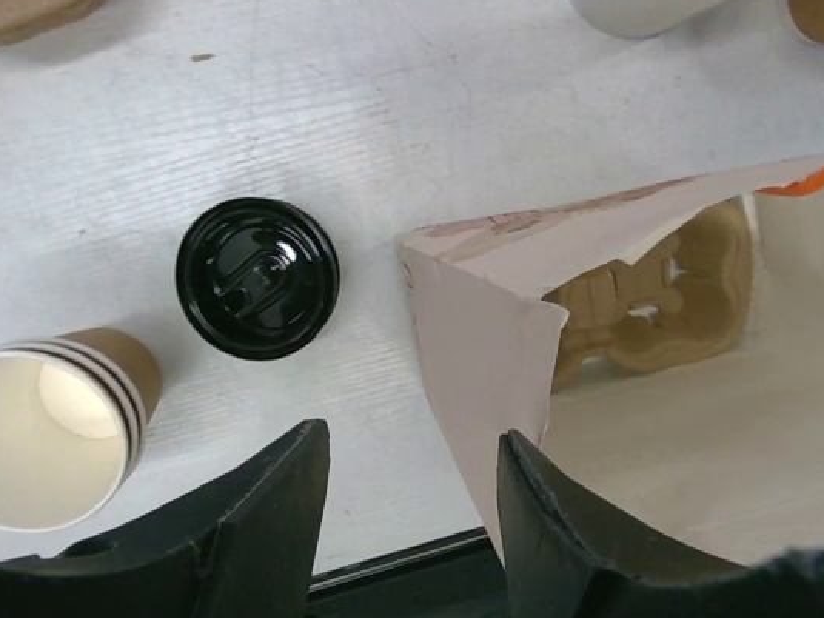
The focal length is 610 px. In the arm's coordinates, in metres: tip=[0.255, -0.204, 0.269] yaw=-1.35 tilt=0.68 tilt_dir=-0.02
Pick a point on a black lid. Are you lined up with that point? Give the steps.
Black lid: pixel (257, 262)
Where the gripper would land if lowered vertically: (354, 305)
Error right in the image: about -0.056 m
Error up in the image: about 0.029 m
Image right, in the arm's axes = (cos(yaw), sin(yaw)) = (cos(-1.35), sin(-1.35)) = (0.219, -0.976)
Image up, in the arm's axes = (-sin(yaw), cos(yaw)) = (0.976, 0.219)
Move = error right * image right + error up * image up = -0.056 * (0.219, -0.976) + 0.029 * (0.976, 0.219) = (0.016, 0.061) m
Goal = tip + move = (0.255, -0.204) + (0.016, 0.061) = (0.271, -0.143) m
Length of the move = sqrt(0.016^2 + 0.061^2) = 0.063 m
Lined up (within 0.02 m)? 0.063 >= 0.02, so no
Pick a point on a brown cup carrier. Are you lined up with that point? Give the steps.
Brown cup carrier: pixel (672, 309)
Where the gripper would land if lowered vertically: (354, 305)
Error right in the image: about 0.212 m
Error up in the image: about -0.004 m
Image right, in the arm's axes = (cos(yaw), sin(yaw)) = (cos(-1.35), sin(-1.35)) = (0.219, -0.976)
Image up, in the arm's axes = (-sin(yaw), cos(yaw)) = (0.976, 0.219)
Move = error right * image right + error up * image up = 0.212 * (0.219, -0.976) + (-0.004) * (0.976, 0.219) = (0.043, -0.208) m
Goal = tip + move = (0.255, -0.204) + (0.043, -0.208) = (0.298, -0.412) m
Length of the move = sqrt(0.043^2 + (-0.208)^2) = 0.212 m
Lined up (within 0.02 m)? 0.212 >= 0.02, so no
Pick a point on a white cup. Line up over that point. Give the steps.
White cup: pixel (45, 416)
Where the gripper would land if lowered vertically: (354, 305)
Error right in the image: about -0.182 m
Error up in the image: about -0.059 m
Image right, in the arm's axes = (cos(yaw), sin(yaw)) = (cos(-1.35), sin(-1.35)) = (0.219, -0.976)
Image up, in the arm's axes = (-sin(yaw), cos(yaw)) = (0.976, 0.219)
Move = error right * image right + error up * image up = -0.182 * (0.219, -0.976) + (-0.059) * (0.976, 0.219) = (-0.097, 0.165) m
Goal = tip + move = (0.255, -0.204) + (-0.097, 0.165) = (0.158, -0.039) m
Length of the move = sqrt((-0.097)^2 + 0.165^2) = 0.191 m
Lined up before moving (within 0.02 m)? 0.191 >= 0.02, so no
